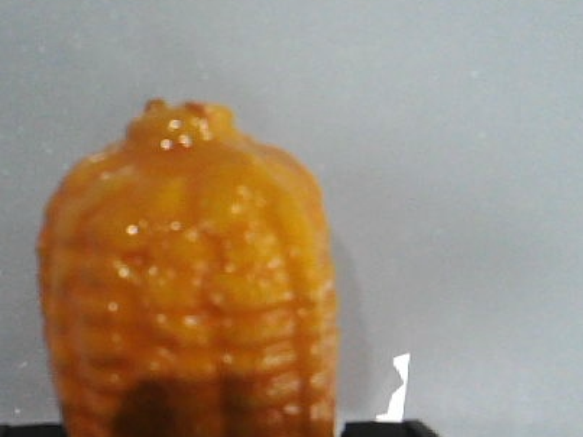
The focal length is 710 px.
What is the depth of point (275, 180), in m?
0.092
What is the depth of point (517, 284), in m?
0.136
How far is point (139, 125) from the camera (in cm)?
9.9
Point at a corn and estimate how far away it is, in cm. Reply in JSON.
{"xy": [188, 281], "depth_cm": 8.8}
